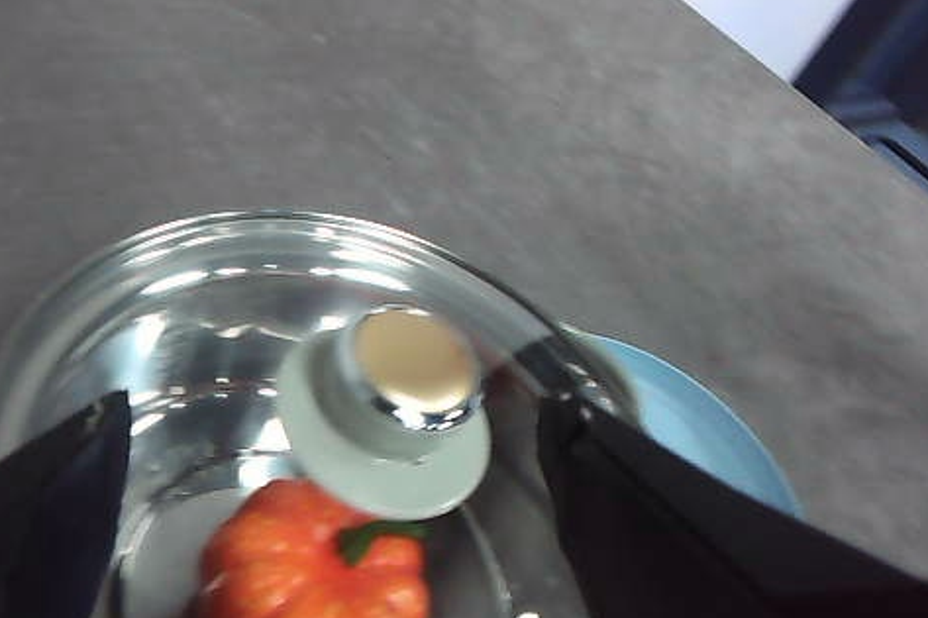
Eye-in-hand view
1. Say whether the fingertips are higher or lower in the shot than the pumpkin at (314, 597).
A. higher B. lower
A.
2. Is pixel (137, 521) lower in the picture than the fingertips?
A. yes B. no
A.
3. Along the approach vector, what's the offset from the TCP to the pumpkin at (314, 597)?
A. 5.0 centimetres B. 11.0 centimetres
B.
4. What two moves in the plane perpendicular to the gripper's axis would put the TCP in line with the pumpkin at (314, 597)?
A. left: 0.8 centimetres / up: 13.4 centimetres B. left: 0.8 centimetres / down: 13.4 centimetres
B.
